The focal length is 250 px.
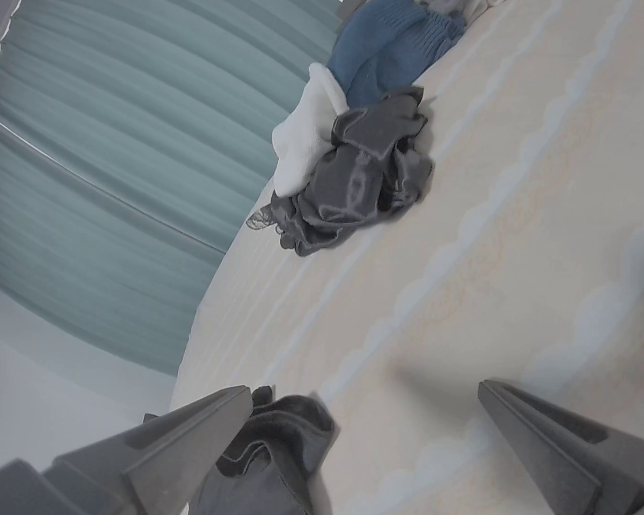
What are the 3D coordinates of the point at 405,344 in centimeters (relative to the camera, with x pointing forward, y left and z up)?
(12.3, -4.4, -4.6)

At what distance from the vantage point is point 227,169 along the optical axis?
1.455 metres

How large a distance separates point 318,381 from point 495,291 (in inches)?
5.36

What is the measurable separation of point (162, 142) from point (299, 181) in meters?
1.489

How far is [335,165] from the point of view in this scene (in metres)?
0.215

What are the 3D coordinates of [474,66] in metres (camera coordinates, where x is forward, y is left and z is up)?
(0.178, -0.141, 0.189)

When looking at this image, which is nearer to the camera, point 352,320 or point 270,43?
point 352,320

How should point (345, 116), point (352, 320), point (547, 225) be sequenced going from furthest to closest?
point (345, 116)
point (352, 320)
point (547, 225)

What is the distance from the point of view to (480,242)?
0.110 metres

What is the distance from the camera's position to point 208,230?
1626mm

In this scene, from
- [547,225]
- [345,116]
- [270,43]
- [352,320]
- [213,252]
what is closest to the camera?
[547,225]

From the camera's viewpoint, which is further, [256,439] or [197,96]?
[197,96]

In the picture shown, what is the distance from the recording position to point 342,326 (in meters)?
0.178

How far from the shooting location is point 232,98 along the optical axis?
1254 mm

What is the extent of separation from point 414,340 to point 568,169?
4.55 inches

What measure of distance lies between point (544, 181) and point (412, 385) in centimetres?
12.0

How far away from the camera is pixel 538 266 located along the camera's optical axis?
79 mm

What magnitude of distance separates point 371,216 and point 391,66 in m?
0.237

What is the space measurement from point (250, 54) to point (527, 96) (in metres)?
1.539

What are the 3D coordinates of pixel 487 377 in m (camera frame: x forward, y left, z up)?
(0.079, -0.064, -0.048)

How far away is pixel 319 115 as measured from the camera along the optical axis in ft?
0.842

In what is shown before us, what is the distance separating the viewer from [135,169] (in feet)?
4.365

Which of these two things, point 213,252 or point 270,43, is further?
point 213,252
